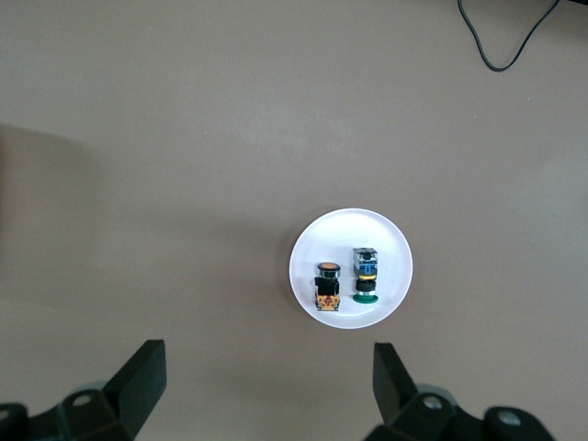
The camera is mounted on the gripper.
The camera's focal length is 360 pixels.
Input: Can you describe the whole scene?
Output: A round white plate sits on a plain grey-beige surface, holding two small objects, one black and orange and the other mainly blue and black with a green end. Two black gripper fingers reach in from the bottom of the view. A dark cable loops down from the top right, and soft shadows fall across the left side.
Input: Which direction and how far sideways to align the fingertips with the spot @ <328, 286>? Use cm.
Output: 6.1 cm right
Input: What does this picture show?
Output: It shows a round white plate with two small, colourful objects on it, seen from above with dark gripper fingers at the bottom edge.
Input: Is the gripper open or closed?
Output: The gripper is open, with a wide gap between its two dark fingers.
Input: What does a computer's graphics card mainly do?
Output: It processes and produces the images shown on the screen.
